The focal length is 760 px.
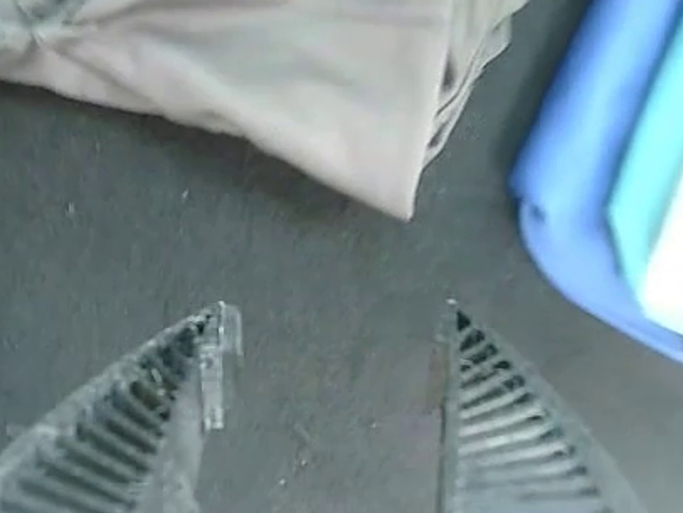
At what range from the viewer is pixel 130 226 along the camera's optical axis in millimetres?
271

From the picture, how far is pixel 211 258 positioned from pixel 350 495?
107 millimetres

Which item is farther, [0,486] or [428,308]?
[428,308]

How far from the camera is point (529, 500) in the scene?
91 millimetres

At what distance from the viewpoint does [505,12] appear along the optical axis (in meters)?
0.281

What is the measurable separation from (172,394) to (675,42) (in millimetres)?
238

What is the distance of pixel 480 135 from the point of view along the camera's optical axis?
0.288 metres

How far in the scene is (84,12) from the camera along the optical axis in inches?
9.98

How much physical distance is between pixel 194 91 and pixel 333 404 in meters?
0.128

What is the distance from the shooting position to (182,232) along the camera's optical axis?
0.900 feet

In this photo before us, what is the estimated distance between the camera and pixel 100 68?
25.8 centimetres

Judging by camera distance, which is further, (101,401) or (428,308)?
(428,308)

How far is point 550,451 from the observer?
0.321 feet

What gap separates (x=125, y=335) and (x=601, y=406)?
0.185m

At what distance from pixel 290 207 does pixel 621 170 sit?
0.117 metres

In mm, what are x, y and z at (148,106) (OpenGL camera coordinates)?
(-68, 53, -263)

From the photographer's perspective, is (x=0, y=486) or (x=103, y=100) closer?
(x=0, y=486)

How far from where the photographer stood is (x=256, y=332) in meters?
0.285

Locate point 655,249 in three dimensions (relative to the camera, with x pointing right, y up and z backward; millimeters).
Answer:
(106, 3, -274)

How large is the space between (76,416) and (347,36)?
7.59 inches

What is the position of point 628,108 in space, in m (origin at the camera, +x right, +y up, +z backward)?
(0.100, 0.052, -0.279)
